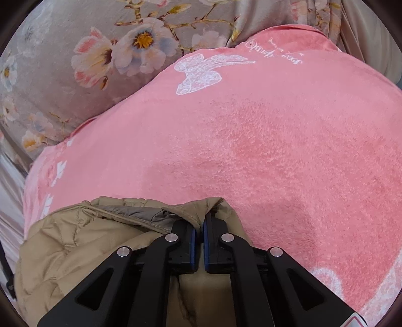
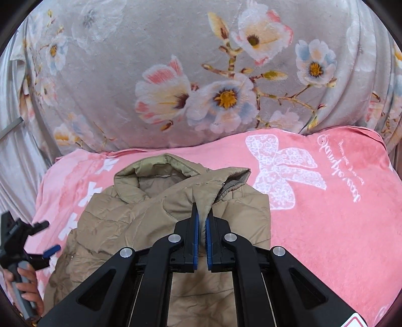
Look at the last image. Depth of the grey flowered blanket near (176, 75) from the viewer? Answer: 338 mm
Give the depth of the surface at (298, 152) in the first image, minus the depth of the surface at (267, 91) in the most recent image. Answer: -259 mm
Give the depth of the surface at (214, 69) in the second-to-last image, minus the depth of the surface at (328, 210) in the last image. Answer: 78 mm
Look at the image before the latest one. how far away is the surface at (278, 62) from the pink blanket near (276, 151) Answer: 284 mm
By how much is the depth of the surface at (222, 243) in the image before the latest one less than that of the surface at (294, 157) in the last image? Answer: 316 mm
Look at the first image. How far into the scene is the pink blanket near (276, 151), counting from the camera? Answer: 140 mm
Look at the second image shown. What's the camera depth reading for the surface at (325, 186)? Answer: 291 mm
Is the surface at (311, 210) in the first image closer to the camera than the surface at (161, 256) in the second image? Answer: no
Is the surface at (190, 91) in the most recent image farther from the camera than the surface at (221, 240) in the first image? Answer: yes
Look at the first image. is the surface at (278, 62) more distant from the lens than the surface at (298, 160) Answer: yes
